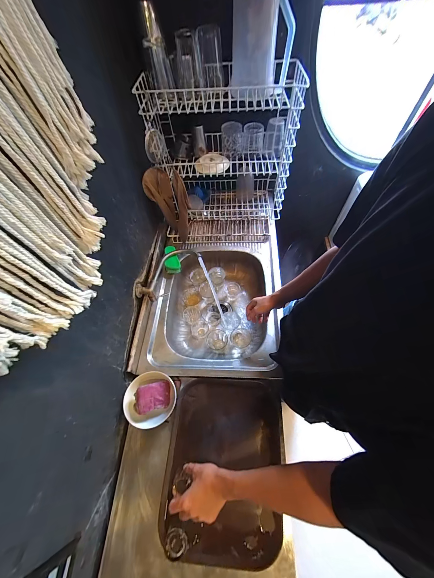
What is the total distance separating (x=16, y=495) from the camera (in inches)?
12.55

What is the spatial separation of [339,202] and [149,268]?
38.20 inches

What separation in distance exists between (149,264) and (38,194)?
503 mm

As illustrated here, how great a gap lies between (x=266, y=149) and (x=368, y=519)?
1.086 m

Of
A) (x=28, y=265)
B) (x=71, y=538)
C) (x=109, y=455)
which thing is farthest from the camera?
(x=109, y=455)

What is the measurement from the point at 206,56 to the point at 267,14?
19.8cm

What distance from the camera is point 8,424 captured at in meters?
0.316

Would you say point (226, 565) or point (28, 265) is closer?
point (28, 265)

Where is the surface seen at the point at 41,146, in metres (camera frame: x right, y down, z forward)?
(-0.242, -0.195, 0.324)

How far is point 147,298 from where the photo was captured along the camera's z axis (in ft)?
2.444

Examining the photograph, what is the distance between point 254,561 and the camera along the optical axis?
1.462ft

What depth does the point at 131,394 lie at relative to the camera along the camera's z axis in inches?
24.43

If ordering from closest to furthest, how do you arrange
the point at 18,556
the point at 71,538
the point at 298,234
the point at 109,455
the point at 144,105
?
the point at 18,556, the point at 71,538, the point at 109,455, the point at 144,105, the point at 298,234

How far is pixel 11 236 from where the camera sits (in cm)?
28.2

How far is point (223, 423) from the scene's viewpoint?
606mm

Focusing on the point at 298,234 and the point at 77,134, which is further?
the point at 298,234

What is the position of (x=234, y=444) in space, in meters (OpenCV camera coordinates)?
(0.051, 0.451, 0.575)

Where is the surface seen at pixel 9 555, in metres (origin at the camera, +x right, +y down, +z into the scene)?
(-0.301, 0.391, 0.301)

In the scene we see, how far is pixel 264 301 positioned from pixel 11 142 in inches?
22.71

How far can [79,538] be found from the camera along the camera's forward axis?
0.428m

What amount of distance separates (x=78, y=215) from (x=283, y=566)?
84.7 cm

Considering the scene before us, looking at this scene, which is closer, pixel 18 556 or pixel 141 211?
pixel 18 556

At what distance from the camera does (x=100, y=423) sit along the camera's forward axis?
1.700ft
